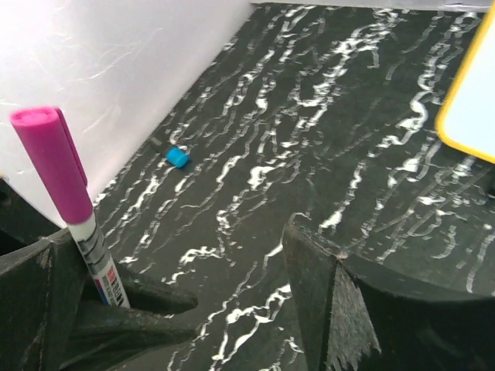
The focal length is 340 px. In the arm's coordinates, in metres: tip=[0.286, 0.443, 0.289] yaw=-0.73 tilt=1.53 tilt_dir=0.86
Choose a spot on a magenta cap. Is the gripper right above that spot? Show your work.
Magenta cap: at (38, 123)
Where the gripper would land: (317, 345)
Error right in the picture ≈ 0.004 m
Error up in the picture ≈ -0.012 m, after correcting for the viewing angle (in raw pixels, the point is above the landing spot)
Picture right, in the arm's axes = (cos(yaw), sin(yaw)) = (cos(-0.73), sin(-0.73)) = (0.745, -0.667)
Picture up, in the arm's axes = (-sin(yaw), cos(yaw)) = (0.667, 0.745)
Move = error right * picture right + error up * picture up = 0.004 * (0.745, -0.667) + (-0.012) * (0.667, 0.745) = (-0.005, -0.012) m
New position = tip + move = (0.286, 0.443) + (-0.005, -0.012) = (0.281, 0.431) m
Length of the move = sqrt((-0.005)^2 + (-0.012)^2) = 0.013 m
Lined up (within 0.02 m)? 0.013 < 0.02, so yes
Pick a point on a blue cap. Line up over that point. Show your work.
Blue cap: at (177, 156)
Where the gripper would land: (317, 345)
Error right in the picture ≈ -0.157 m
Error up in the picture ≈ 0.302 m
Picture right, in the arm's axes = (cos(yaw), sin(yaw)) = (cos(-0.73), sin(-0.73)) = (0.745, -0.667)
Picture up, in the arm's axes = (-sin(yaw), cos(yaw)) = (0.667, 0.745)
Move = error right * picture right + error up * picture up = -0.157 * (0.745, -0.667) + 0.302 * (0.667, 0.745) = (0.084, 0.330) m
New position = tip + move = (0.286, 0.443) + (0.084, 0.330) = (0.370, 0.773) m
Length of the move = sqrt(0.084^2 + 0.330^2) = 0.341 m
Lined up already (within 0.02 m)? 0.341 >= 0.02, so no
